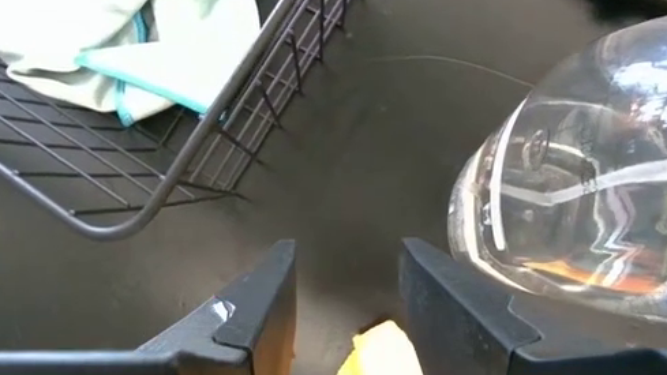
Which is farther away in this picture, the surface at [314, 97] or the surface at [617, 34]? Ranking the surface at [314, 97] and the surface at [617, 34] by depth, the farther comes out as the surface at [314, 97].
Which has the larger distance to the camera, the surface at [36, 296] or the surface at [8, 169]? Out of the surface at [36, 296] and the surface at [8, 169], the one further from the camera is the surface at [36, 296].
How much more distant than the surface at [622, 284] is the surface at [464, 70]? The depth gap between the surface at [622, 284] and the farther surface at [464, 70] is 159 mm.
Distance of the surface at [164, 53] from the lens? From where the picture was taken, the surface at [164, 53] is about 260 mm away.
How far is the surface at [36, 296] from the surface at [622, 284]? Between the surface at [36, 296] and the surface at [622, 284], the distance is 319 mm.
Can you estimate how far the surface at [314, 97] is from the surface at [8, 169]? The distance separating the surface at [8, 169] and the surface at [314, 97] is roughly 172 mm.
